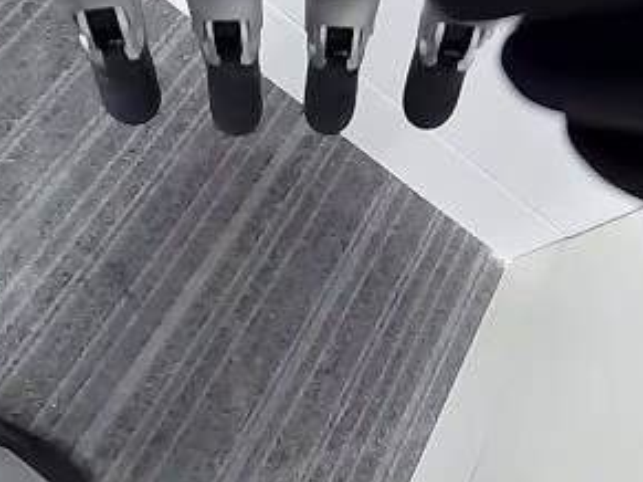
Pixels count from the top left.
Prompt: Checking: how far is the point at (363, 160) from my camera right now?
(A) 59.6 inches (B) 27.9 inches
Response: (B)

Prompt: Depth reading at the point at (551, 432)?
(A) 36.0 inches (B) 11.1 inches (C) 6.2 inches (D) 20.0 inches
Response: (D)

Prompt: Quick one: the point at (9, 447) or the point at (330, 438), which is farther out from the camera?
(A) the point at (330, 438) (B) the point at (9, 447)
Response: (A)

Prompt: In this picture, how far from the camera is the point at (414, 472)?
(A) 25.3 inches (B) 122.4 inches (C) 55.7 inches
Response: (A)

Prompt: Measure the straight-line distance from the point at (157, 122) to the point at (363, 160).
(A) 5.0 inches (B) 8.5 inches
Response: (B)

Prompt: Depth reading at the point at (32, 175)?
(A) 22.8 inches (B) 36.9 inches
Response: (A)

Prompt: Give the depth of the point at (157, 122) relative to the camera.
(A) 24.9 inches (B) 52.5 inches
Response: (A)

